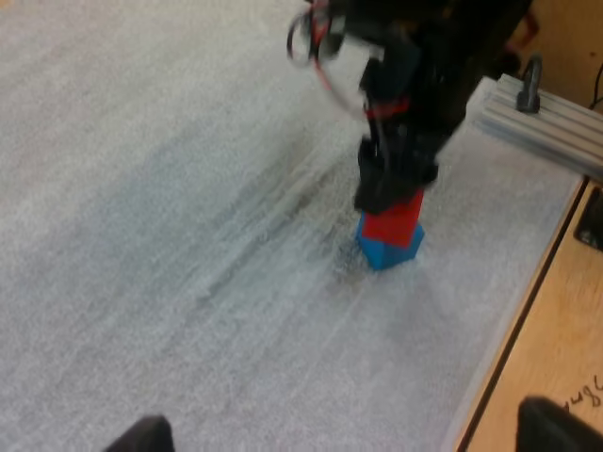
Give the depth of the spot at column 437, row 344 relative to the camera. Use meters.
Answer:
around 0.459 meters
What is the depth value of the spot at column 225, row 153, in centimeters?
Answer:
around 55.5 centimeters
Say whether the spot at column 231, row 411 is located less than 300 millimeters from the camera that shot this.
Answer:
no
